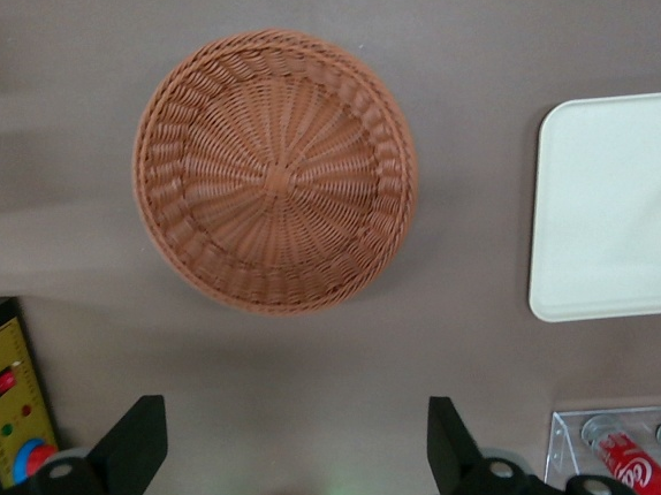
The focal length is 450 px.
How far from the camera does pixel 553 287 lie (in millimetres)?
556

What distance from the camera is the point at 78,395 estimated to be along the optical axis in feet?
1.99

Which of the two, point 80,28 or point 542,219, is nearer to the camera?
point 80,28

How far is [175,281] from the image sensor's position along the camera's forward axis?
0.55 m

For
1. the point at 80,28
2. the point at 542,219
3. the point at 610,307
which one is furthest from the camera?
the point at 610,307

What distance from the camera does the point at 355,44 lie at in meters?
0.47

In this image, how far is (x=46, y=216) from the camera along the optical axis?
0.53 m

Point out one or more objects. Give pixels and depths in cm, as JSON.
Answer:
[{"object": "tray", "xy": [607, 207], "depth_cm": 52.5}]

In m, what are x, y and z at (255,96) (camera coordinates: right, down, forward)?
(-0.080, -0.160, 0.476)

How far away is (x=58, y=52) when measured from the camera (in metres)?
0.48

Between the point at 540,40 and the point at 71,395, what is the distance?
2.382 feet

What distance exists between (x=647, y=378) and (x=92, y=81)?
0.78 metres

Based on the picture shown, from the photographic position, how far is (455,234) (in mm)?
536

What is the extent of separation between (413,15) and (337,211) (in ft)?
0.71

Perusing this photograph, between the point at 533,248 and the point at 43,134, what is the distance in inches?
22.93

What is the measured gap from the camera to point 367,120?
0.47 metres

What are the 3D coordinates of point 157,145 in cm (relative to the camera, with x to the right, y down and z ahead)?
(-17.9, -10.5, 46.3)

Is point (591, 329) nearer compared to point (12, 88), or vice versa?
point (12, 88)
